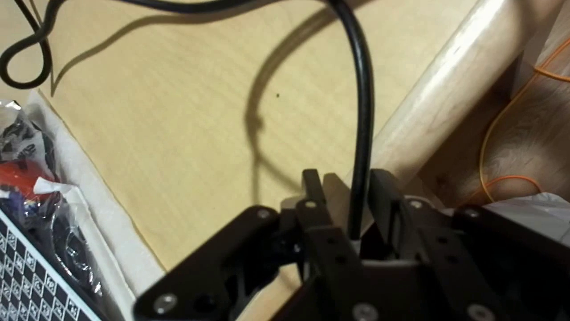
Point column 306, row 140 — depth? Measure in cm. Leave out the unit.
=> 20.1
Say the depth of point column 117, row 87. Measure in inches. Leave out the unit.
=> 12.5
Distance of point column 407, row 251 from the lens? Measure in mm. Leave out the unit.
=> 119
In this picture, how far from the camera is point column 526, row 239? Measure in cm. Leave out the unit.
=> 10.6
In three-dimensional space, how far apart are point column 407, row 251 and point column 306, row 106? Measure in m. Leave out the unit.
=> 0.109
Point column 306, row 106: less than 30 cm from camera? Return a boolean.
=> true
